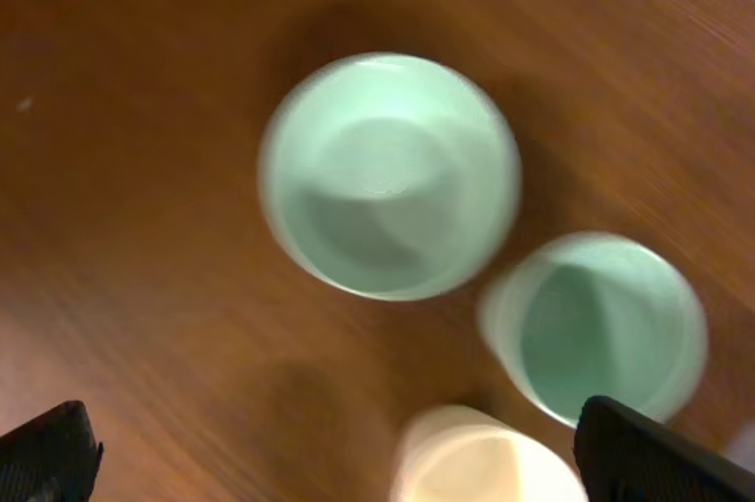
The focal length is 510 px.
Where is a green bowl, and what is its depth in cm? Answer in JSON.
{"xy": [390, 162], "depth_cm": 29.3}
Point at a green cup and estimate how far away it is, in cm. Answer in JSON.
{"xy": [591, 317], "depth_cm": 28.4}
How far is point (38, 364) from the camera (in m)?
0.293
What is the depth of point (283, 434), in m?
0.287
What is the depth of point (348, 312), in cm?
29.0
